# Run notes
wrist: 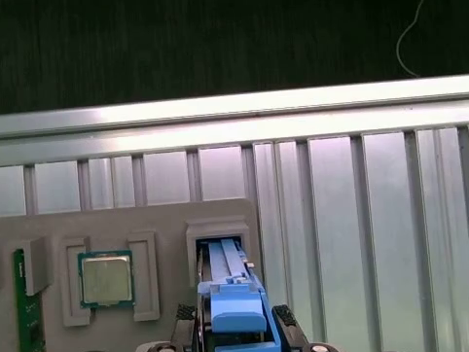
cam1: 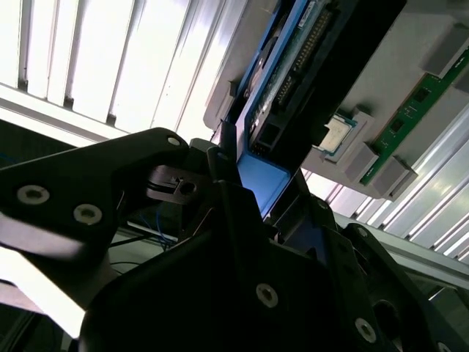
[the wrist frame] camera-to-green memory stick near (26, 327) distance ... 24.7 cm
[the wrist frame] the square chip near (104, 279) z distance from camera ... 25.5 cm
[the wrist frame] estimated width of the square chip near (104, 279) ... 3.6 cm
